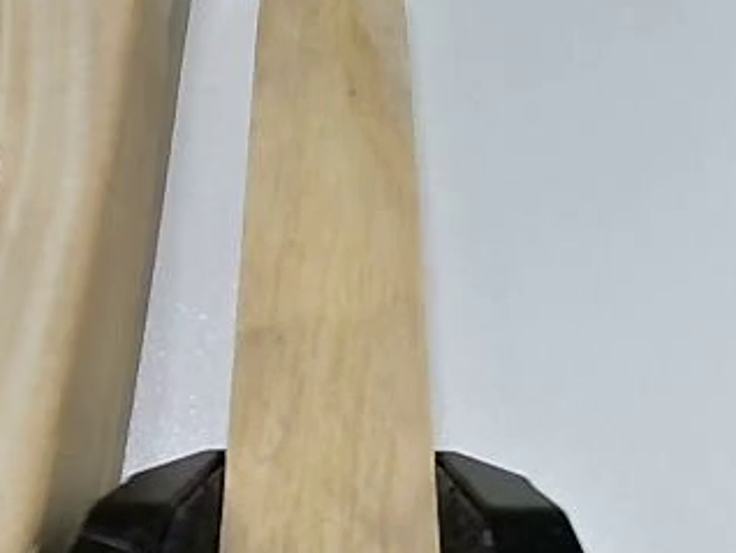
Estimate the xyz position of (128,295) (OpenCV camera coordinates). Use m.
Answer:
(-0.039, 0.003, 0.113)

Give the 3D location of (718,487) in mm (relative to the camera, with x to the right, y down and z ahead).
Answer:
(53, 32, 105)

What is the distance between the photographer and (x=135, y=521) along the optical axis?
70mm

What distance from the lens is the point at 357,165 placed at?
121 mm

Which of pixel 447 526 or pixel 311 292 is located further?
pixel 311 292

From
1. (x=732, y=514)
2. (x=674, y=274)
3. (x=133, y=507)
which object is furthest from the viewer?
(x=674, y=274)

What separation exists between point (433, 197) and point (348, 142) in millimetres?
22

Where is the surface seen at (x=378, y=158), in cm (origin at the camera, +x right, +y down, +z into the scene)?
(0.2, -1.9, 12.2)

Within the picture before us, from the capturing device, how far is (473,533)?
2.97 inches

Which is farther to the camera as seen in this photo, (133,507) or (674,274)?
(674,274)

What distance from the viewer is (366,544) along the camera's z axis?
8.3 centimetres

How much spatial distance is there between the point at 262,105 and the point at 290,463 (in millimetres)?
66

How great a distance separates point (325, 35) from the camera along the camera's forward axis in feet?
0.454

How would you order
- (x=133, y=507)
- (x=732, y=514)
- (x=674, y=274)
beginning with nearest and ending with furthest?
1. (x=133, y=507)
2. (x=732, y=514)
3. (x=674, y=274)

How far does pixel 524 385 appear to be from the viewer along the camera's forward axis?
0.115 meters

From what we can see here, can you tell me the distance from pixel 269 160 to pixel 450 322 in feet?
0.133

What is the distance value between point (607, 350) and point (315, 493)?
5.8 centimetres

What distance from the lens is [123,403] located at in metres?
0.107

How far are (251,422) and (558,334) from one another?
0.184ft

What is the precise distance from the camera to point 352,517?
0.279 feet

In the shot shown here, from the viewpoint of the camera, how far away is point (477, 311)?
0.123 m

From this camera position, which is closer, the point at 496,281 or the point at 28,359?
the point at 28,359
